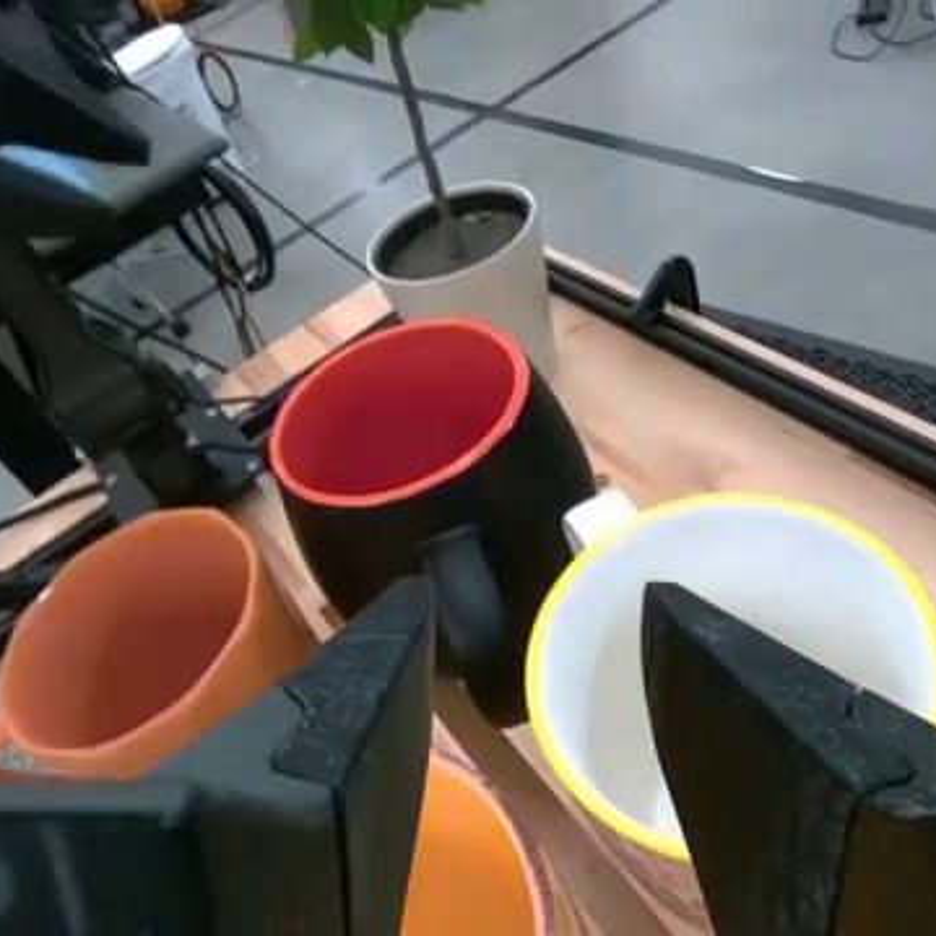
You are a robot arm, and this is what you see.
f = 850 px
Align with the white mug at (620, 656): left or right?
The white mug at (620, 656) lies to the gripper's right.
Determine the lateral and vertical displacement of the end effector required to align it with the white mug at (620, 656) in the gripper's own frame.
To line the gripper up with the white mug at (620, 656) in its own frame, it should move 3.0 cm right and 5.8 cm down.
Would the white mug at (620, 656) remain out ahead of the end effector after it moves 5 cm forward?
yes
